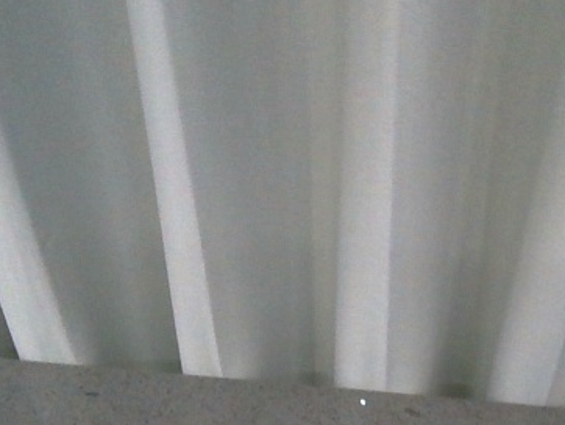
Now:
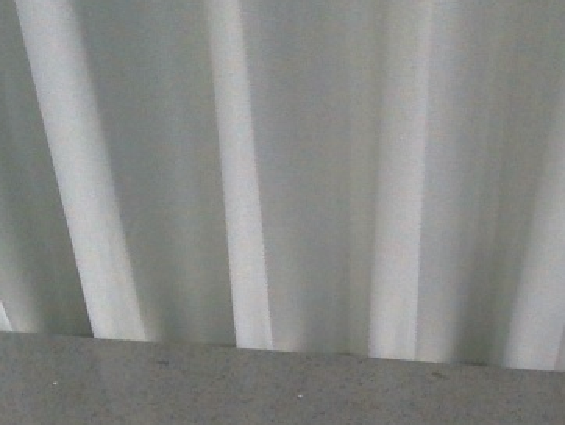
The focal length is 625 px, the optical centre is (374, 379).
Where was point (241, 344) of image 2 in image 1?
[186, 370]
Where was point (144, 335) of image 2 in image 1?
[74, 358]
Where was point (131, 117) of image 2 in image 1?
[42, 108]
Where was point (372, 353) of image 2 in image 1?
[336, 384]
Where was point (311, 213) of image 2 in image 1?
[262, 223]
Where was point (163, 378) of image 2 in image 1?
[89, 416]
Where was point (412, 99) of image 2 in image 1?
[379, 92]
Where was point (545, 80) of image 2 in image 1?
[542, 70]
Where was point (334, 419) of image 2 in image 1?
out of view
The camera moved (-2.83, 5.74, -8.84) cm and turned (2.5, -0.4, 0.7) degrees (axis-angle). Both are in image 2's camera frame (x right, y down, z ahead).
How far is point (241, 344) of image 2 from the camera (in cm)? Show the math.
In image 1: (186, 370)
Lens distortion: small
Without the rotation = (186, 370) rotated by (-2.5, 0.4, -0.7) degrees = (191, 400)
Disparity in y = 400 - 344 = 56 px
Pixels from centre = 400 - 379 = 21 px
Depth = (focal length * move down - pixels from centre * move ahead) / disparity = (625 * 5.74 - 21 * (-8.84)) / 56 = (3587.5 - (-185.64)) / 56 = 3773.14 / 56 = 67.4 cm
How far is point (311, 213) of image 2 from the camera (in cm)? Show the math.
In image 1: (262, 223)
Lens distortion: small
Without the rotation = (262, 223) rotated by (-2.5, 0.4, -0.7) degrees = (266, 253)
Disparity in x = 266 - 311 = -45 px
Pixels from centre = 266 - 374 = -108 px
Depth = (focal length * move right - pixels from centre * move ahead) / disparity = (625 * (-2.83) - (-108) * (-8.84)) / (-45) = (-1768.75 - 954.72) / (-45) = -2723.47 / (-45) = 60.5 cm
